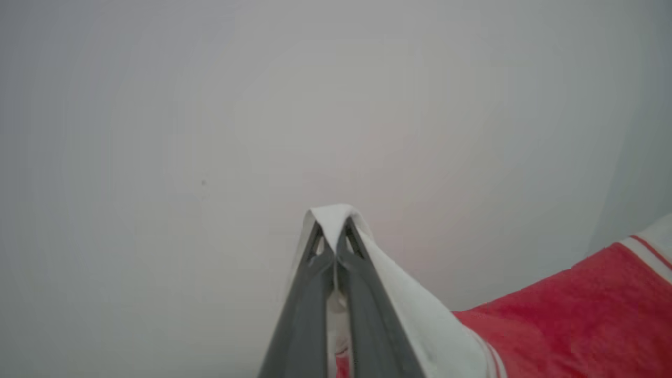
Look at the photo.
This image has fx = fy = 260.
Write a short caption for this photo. Gripper holding red and white fabric
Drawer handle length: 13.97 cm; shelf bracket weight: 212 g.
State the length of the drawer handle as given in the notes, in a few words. 13.97 cm
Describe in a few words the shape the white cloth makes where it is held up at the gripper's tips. A pointed, tent-like peak
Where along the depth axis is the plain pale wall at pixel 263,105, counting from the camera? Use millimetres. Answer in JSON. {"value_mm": 329}
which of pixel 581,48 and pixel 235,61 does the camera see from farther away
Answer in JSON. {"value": "pixel 581,48"}
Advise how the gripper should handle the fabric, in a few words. Pinch a fold and lift gently
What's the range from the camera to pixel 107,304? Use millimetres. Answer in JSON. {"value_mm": 370}
